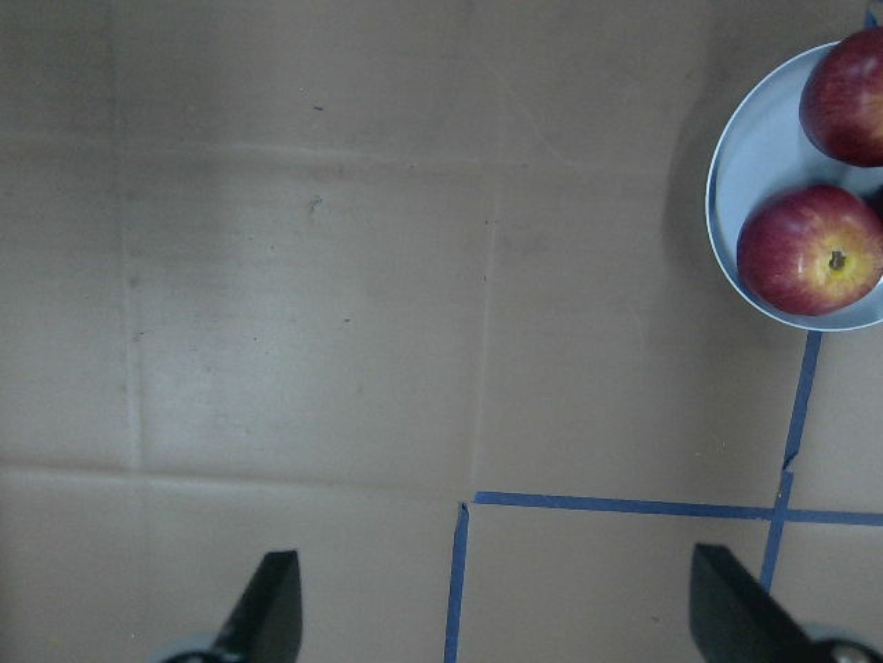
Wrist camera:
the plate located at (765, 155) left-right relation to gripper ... right
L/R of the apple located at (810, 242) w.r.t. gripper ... right
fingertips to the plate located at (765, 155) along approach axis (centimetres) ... 27.0
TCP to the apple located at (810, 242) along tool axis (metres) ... 0.212
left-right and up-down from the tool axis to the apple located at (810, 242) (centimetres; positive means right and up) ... [19.6, 9.0]
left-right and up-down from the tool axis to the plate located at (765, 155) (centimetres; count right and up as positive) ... [19.7, 14.9]
